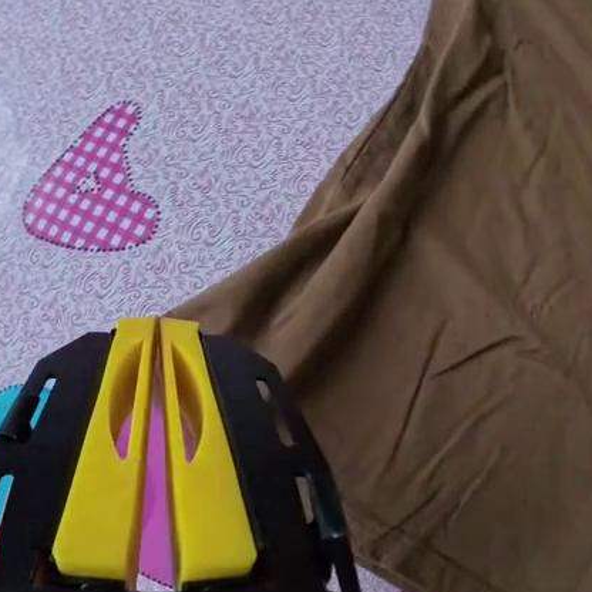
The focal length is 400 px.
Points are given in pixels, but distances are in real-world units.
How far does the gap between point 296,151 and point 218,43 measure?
9.5 centimetres

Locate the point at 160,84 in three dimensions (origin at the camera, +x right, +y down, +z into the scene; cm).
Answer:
(-7.8, -13.7, 22.5)

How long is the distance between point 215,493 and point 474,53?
0.331 metres

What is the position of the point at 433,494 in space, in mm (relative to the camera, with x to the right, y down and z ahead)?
(89, 114, 220)

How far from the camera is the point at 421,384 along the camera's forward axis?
227mm

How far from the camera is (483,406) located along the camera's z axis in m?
0.233

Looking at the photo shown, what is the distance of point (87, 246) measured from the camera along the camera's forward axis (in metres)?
0.204

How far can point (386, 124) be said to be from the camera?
0.806 ft

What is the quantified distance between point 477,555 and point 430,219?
214 mm

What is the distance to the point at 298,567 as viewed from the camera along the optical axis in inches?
2.39

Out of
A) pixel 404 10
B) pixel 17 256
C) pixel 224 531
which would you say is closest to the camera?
pixel 224 531

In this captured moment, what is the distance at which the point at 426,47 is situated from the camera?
0.866 ft

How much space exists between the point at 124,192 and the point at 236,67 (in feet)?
0.366

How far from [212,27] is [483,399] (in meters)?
0.294

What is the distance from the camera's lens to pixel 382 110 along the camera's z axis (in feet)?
0.805

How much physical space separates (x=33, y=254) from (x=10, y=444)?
17.4 centimetres

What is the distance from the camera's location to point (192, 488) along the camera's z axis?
6.9 centimetres

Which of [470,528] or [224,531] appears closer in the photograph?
[224,531]

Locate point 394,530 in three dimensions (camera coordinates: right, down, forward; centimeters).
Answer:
(6.7, 13.4, 21.3)

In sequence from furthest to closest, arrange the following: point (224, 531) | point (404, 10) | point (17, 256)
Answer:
point (404, 10)
point (17, 256)
point (224, 531)

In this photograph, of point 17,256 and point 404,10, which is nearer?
point 17,256

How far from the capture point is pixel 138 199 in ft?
0.698

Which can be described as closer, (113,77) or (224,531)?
(224,531)
